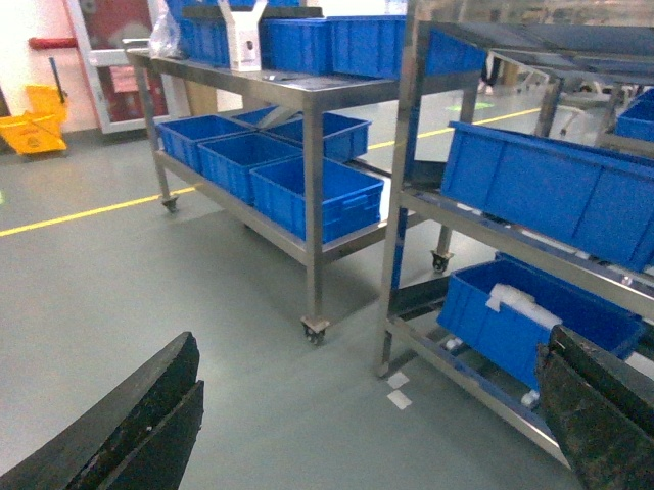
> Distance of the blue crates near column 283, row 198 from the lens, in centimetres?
Roughly 143.9 cm from the viewpoint.
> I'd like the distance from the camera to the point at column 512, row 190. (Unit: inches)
Close to 33.6 in.
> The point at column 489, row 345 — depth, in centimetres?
Estimated at 109.0 cm.
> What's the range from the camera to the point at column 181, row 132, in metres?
Roughly 2.296 m.
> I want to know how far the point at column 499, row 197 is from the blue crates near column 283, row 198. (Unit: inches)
About 30.5 in.
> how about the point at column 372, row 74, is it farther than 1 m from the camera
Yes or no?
Yes
